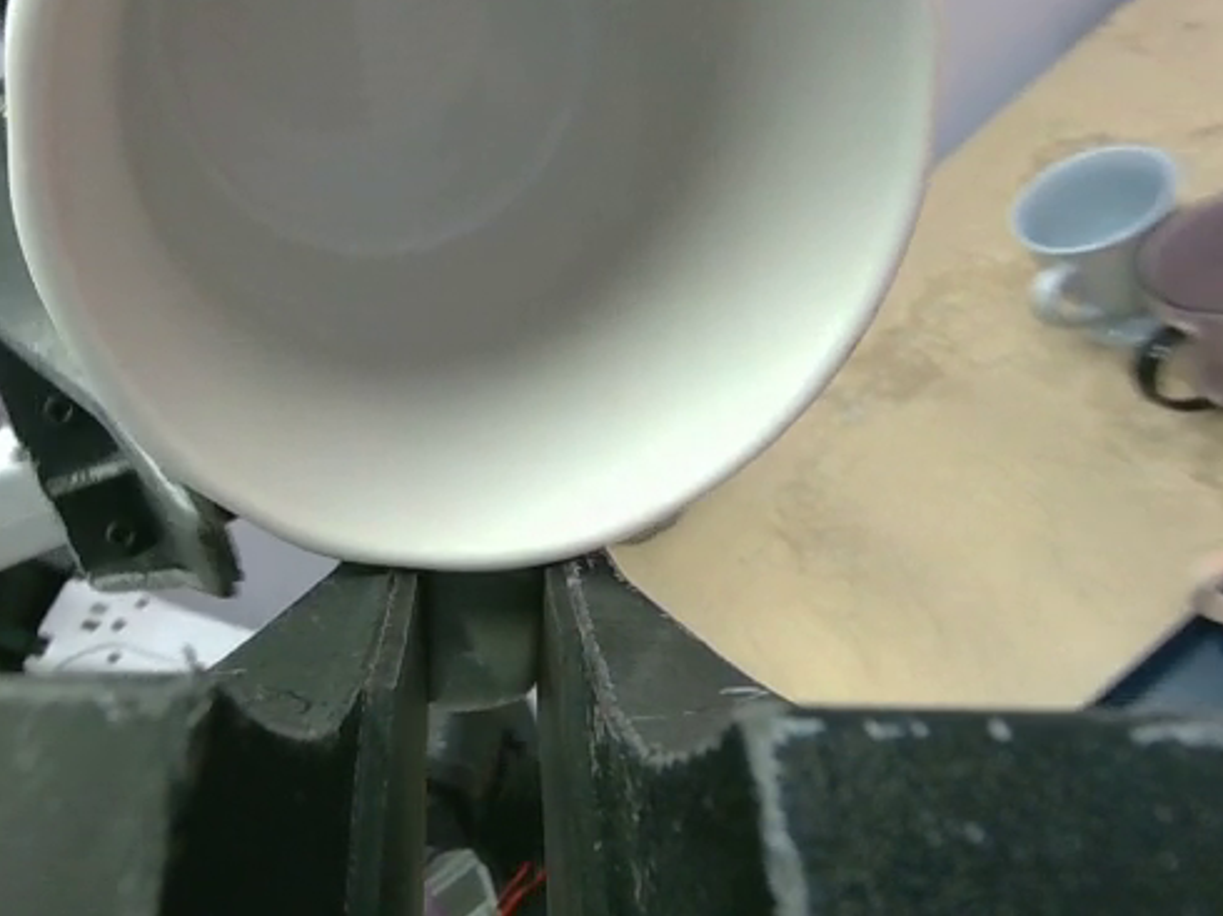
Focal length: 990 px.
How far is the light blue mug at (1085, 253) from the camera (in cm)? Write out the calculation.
True size ≈ 10.8 cm
Opposite edges: (1074, 325), (1103, 147)
Apparent size = √((1103 - 1074)² + (325 - 147)²) = 180 px
Distance = focal length × true size / apparent size = 990 × 10.8 / 180 = 59.4 cm
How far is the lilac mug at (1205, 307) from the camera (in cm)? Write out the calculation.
True size ≈ 10.9 cm
Opposite edges: (1205, 200), (1205, 408)
Apparent size = 408 - 200 = 208 px
Distance = focal length × true size / apparent size = 990 × 10.9 / 208 = 51.9 cm
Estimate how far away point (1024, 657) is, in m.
0.51
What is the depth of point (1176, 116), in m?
0.68
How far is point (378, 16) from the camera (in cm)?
13.1
